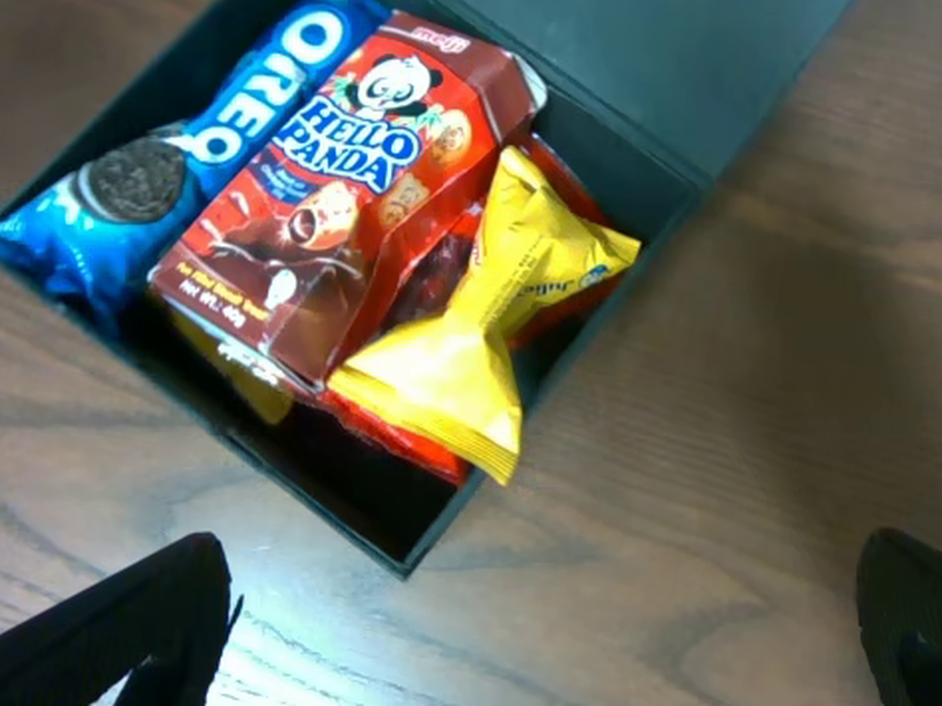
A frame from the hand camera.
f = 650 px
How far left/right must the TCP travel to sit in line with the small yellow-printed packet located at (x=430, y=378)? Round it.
Left: 3 centimetres
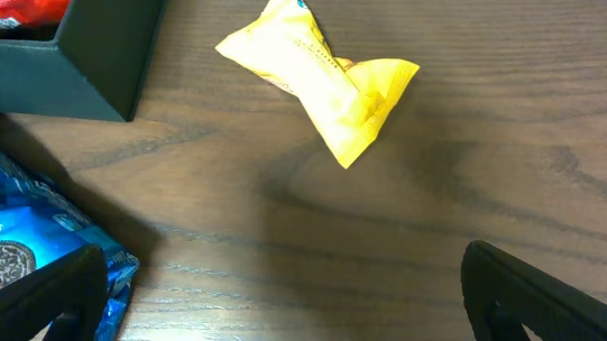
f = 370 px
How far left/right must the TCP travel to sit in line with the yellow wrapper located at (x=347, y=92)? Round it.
Right: 3 centimetres
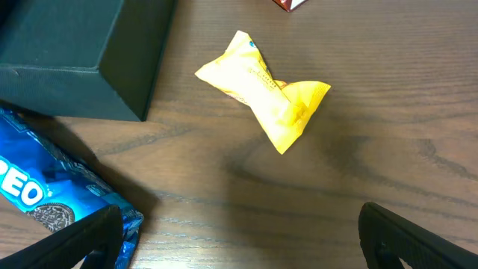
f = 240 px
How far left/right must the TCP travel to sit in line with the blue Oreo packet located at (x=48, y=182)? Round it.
Left: 13 centimetres
